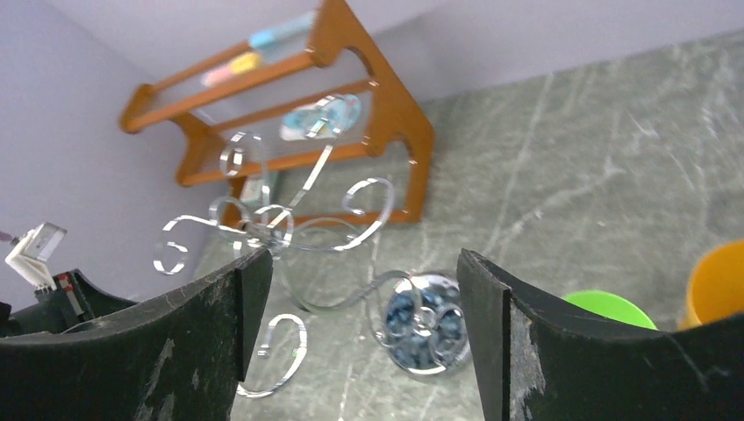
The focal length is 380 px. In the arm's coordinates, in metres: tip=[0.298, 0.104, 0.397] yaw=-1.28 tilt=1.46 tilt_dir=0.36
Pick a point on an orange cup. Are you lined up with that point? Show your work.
Orange cup: at (717, 280)
Going straight down, the gripper lands at: (549, 384)
Error right in the image ~ 0.155 m
Error up in the image ~ 0.044 m
Image right, in the arm's axes = (cos(yaw), sin(yaw)) = (cos(-1.28), sin(-1.28)) = (0.287, -0.958)
Image up, in the arm's axes = (-sin(yaw), cos(yaw)) = (0.958, 0.287)
Move = error right * image right + error up * image up = 0.155 * (0.287, -0.958) + 0.044 * (0.958, 0.287) = (0.087, -0.136) m
Target = tip + move = (0.298, 0.104) + (0.087, -0.136) = (0.385, -0.032) m
Distance to move = sqrt(0.087**2 + (-0.136)**2) = 0.161 m
Lined up (within 0.02 m)? 0.161 >= 0.02, so no
